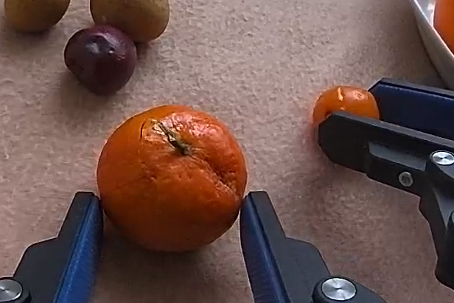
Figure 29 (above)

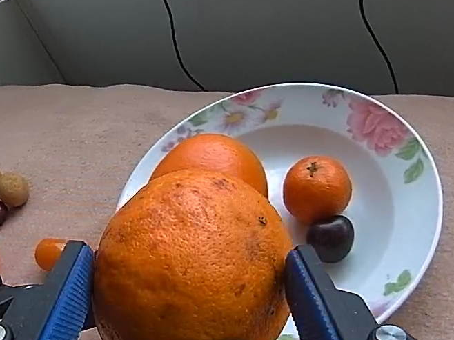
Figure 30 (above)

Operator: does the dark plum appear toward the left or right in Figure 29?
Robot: Left
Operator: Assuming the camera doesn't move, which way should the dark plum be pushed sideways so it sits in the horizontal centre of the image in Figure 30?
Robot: Left
